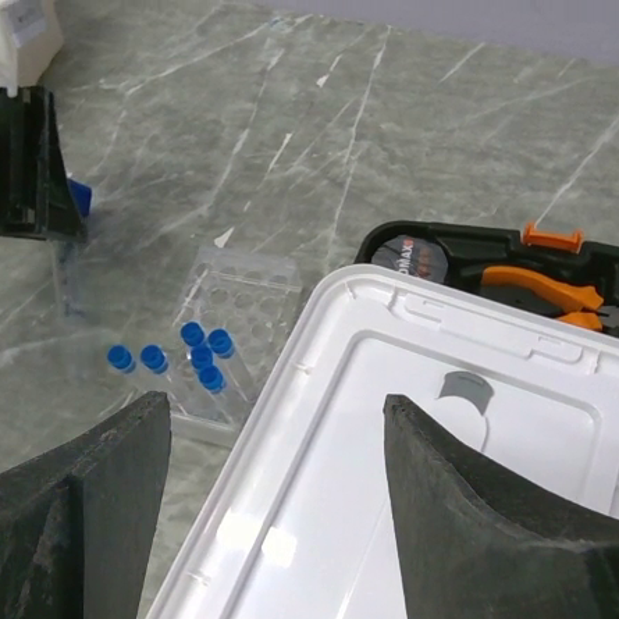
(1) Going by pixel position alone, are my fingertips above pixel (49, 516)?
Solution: yep
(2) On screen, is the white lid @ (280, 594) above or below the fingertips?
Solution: below
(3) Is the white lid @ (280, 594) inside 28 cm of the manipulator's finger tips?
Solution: yep
